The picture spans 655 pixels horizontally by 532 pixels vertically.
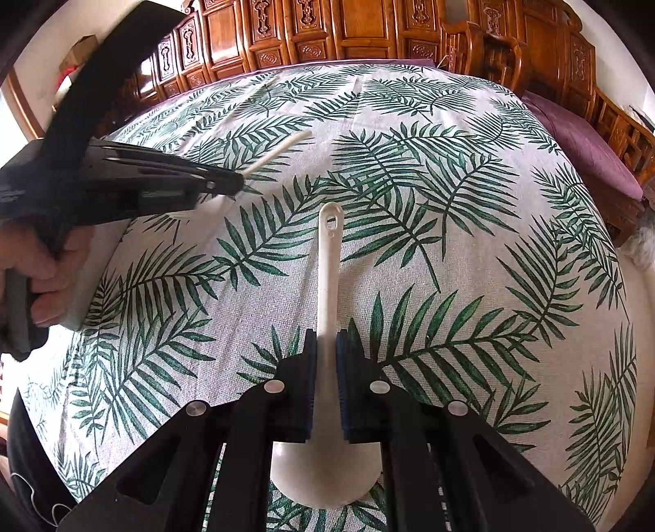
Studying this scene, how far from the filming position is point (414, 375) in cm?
11.5

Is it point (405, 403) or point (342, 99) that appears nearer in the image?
point (405, 403)

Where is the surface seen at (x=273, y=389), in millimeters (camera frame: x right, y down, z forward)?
(-18, 38, 77)

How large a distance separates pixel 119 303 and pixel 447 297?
0.253m

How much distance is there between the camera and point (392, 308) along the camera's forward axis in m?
0.135

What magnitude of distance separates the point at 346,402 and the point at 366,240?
107 millimetres

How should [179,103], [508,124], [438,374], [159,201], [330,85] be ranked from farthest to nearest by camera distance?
[179,103], [330,85], [508,124], [438,374], [159,201]

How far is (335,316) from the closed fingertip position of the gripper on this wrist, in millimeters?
16

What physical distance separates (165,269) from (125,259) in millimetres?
72

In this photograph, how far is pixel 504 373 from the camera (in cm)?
10.5

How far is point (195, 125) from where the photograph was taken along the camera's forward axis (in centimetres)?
32.0

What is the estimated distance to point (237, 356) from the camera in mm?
133

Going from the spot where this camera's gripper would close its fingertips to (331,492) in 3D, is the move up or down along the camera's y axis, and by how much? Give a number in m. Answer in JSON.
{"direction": "down", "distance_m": 0.065}

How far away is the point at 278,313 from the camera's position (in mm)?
143

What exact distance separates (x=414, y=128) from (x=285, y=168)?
0.472 feet

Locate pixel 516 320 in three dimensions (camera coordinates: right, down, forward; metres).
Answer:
(0.114, 0.026, 0.117)

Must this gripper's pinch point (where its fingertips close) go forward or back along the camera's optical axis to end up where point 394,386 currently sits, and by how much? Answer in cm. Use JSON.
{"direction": "back", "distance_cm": 4.9}

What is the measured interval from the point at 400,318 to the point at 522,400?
8.9 cm

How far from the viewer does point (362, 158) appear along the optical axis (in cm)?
20.3

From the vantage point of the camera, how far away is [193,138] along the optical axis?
29.7 cm

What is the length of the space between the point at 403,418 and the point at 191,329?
137 millimetres

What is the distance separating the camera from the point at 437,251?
14.8 cm

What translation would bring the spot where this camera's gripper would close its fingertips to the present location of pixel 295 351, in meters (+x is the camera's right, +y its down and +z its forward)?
(-0.017, 0.004, 0.001)

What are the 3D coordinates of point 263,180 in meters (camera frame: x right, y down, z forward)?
(-0.055, -0.084, 0.206)

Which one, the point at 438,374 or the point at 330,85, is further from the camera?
the point at 330,85

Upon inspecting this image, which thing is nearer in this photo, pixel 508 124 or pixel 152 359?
pixel 152 359

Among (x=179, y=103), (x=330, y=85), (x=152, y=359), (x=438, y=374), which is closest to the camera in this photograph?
(x=438, y=374)
